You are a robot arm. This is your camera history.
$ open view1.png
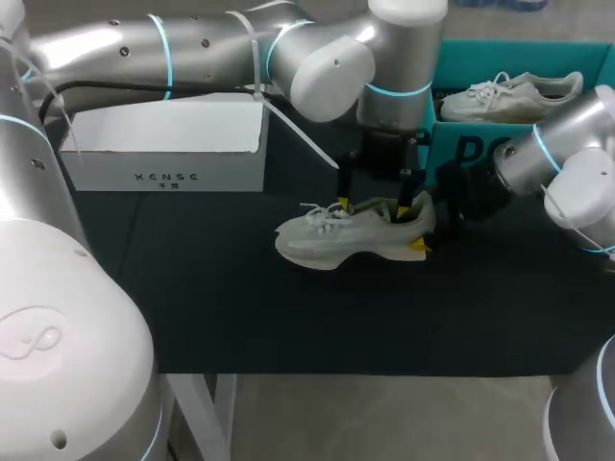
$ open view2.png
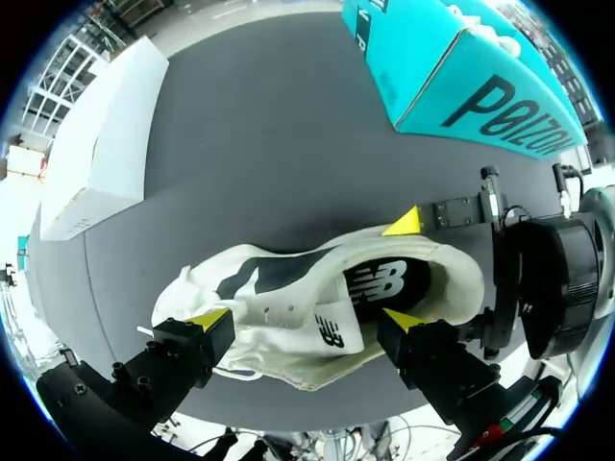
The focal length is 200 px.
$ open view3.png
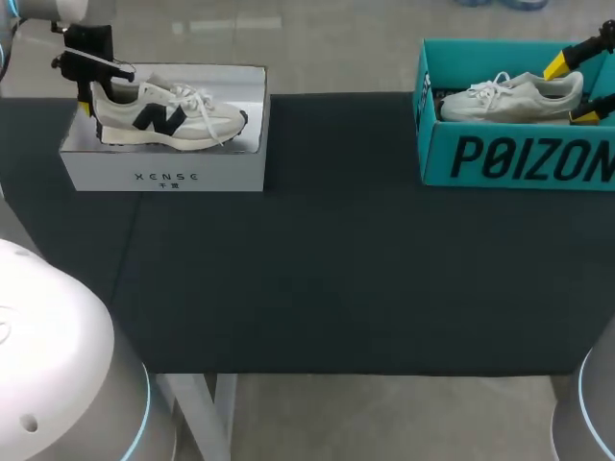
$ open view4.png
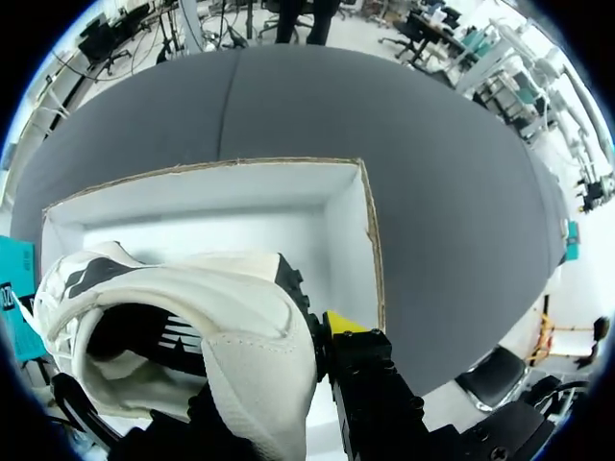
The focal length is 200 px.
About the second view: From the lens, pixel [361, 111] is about 7.6 inches away.
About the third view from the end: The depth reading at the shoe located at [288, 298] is 4.1 inches.
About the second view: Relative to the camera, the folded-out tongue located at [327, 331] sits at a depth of 4.2 inches.
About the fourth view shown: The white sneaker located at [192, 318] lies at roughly 2.5 inches from the camera.
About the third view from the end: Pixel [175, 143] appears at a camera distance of 8.0 inches.
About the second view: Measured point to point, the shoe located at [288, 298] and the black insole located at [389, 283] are 3.7 inches apart.
